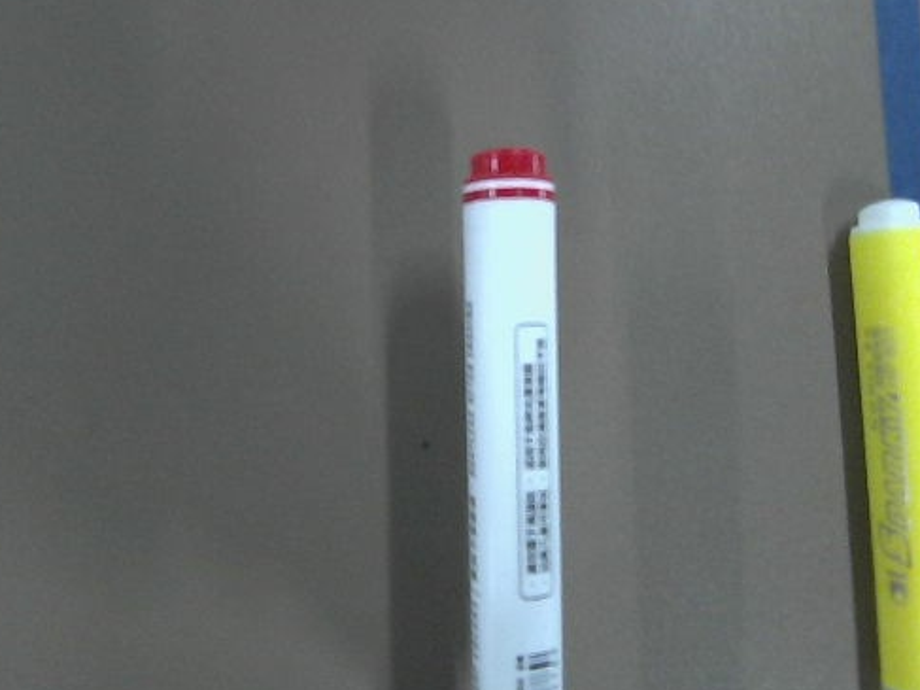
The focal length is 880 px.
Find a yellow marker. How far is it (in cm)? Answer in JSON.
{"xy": [909, 481], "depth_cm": 16.9}
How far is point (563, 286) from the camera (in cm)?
18.3
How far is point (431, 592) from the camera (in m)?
0.183
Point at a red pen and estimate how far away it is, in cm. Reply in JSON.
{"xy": [512, 460], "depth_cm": 13.2}
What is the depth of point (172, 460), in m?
0.184
